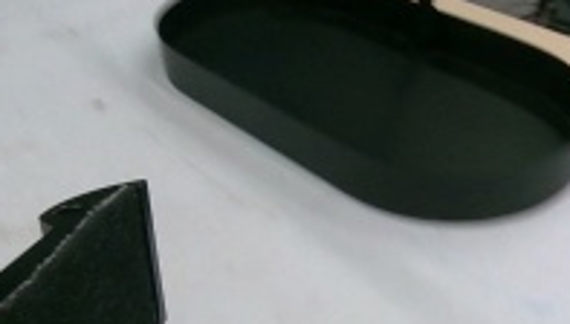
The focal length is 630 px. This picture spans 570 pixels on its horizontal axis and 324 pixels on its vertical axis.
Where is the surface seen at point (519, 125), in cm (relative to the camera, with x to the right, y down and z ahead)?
(13.3, -2.1, 34.2)

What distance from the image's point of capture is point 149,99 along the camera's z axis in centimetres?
39.6

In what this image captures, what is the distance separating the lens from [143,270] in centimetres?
9.0

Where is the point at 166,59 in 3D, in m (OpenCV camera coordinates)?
(-0.069, -0.062, 0.397)

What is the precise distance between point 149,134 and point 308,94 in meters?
0.095

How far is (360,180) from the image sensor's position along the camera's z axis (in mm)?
296

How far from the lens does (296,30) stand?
46.0cm

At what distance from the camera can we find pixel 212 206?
31.0cm

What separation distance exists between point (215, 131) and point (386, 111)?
0.322 feet

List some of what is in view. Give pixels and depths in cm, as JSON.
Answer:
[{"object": "tray", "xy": [380, 94], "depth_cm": 38.2}]

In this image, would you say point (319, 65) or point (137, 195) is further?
point (319, 65)

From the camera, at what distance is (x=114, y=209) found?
0.084 meters

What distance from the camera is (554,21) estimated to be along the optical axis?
152.3 cm

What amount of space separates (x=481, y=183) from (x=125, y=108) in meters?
0.218

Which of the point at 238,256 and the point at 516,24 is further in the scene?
the point at 516,24

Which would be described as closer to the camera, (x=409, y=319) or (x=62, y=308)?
(x=62, y=308)

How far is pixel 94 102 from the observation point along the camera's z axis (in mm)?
399

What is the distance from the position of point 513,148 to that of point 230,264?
163 millimetres
